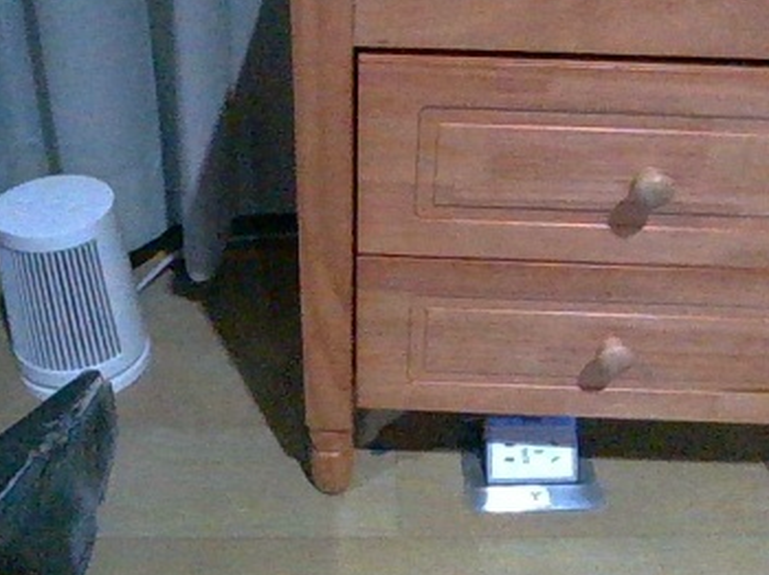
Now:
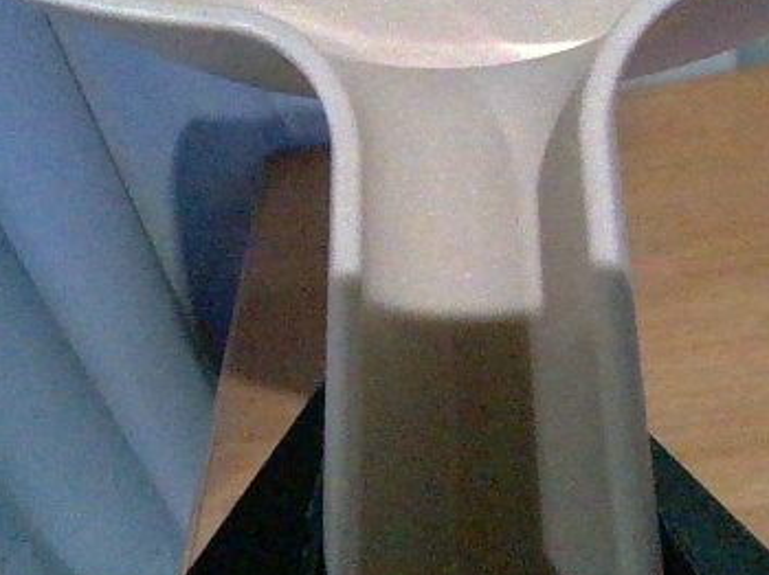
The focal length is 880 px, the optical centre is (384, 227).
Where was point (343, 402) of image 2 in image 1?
moved
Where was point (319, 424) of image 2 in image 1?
on the gripper
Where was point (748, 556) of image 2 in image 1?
on the gripper
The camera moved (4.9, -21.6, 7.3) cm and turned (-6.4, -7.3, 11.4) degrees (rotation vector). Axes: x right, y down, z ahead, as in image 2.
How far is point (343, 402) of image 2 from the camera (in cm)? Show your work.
In image 1: it moved, so can't triangulate
Estimated depth ≈ 7.8 cm
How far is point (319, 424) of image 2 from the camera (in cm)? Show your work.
In image 1: it moves with the camera, so can't triangulate
Estimated depth ≈ 9.4 cm
